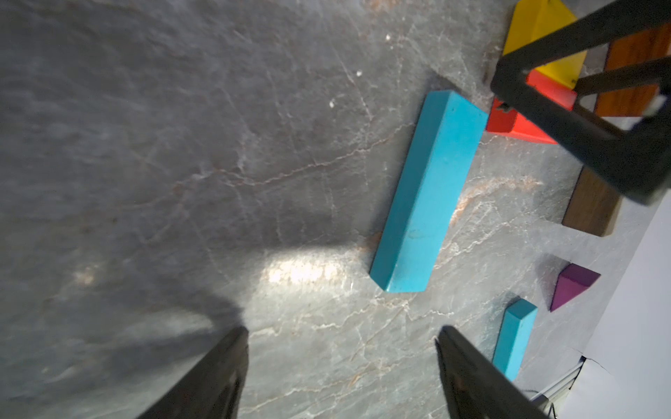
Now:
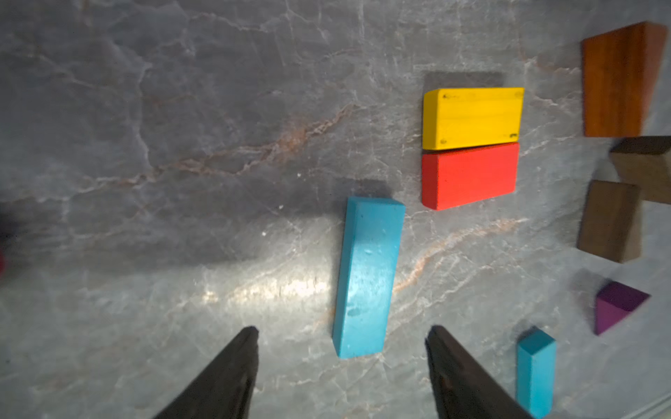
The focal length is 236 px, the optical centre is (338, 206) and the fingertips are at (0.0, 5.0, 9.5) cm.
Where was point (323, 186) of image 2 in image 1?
[407, 67]
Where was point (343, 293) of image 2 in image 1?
[406, 210]
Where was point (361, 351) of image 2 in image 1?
[408, 286]
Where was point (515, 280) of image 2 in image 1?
[520, 244]
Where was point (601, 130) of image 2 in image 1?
[612, 112]
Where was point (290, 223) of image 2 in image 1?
[363, 102]
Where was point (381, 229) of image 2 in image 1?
[463, 135]
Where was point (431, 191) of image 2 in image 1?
[504, 115]
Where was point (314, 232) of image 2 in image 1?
[383, 126]
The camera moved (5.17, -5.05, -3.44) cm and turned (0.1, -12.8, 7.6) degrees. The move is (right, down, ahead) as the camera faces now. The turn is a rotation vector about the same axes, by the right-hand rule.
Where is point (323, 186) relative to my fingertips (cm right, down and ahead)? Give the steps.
Match in image 1: (407, 67)
Lens distortion: small
With the camera's turn undone = (407, 67) rotated by (-0.1, 12.8, -7.6) degrees = (447, 43)
Shift in y = 43 - 186 = -143 px
Pixels from centre = 43 - 206 = -163 px
Depth = (focal length * move down - pixels from centre * move ahead) / shift = (236 * (-5.05) - (-163) * (-3.44)) / (-143) = (-1191.8 - 560.72) / (-143) = -1752.52 / (-143) = 12.3 cm
Right of the camera = (x - centre x) * depth / focal length = (323 - 338) * 12.3 / 236 = -0.8 cm
Down from the camera = (y - centre y) * depth / focal length = (186 - 206) * 12.3 / 236 = -1.0 cm
From the fingertips = (right, down, depth) - fingertips = (-0.8, -1.0, 12.3) - (0.0, 5.0, 9.5) = (-0.8, -6.0, 2.8) cm
Is that point where the fingertips would close? no
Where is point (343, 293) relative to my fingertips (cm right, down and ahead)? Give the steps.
Match in image 1: (406, 210)
Lens distortion: small
With the camera's turn undone = (406, 210) rotated by (-0.1, 12.8, -7.6) degrees = (468, 197)
Shift in x = 468 - 343 = 125 px
Pixels from centre = 468 - 338 = 130 px
Depth = (focal length * move right - pixels from centre * move ahead) / shift = (236 * 5.17 - 130 * (-3.44)) / 125 = (1220.12 - (-447.2)) / 125 = 1667.32 / 125 = 13.3 cm
Right of the camera: about 0.3 cm
Down from the camera: about 4.6 cm
From the fingertips = (right, down, depth) - fingertips = (0.3, 4.6, 13.3) - (0.0, 5.0, 9.5) = (0.3, -0.4, 3.8) cm
Is that point where the fingertips would close? no
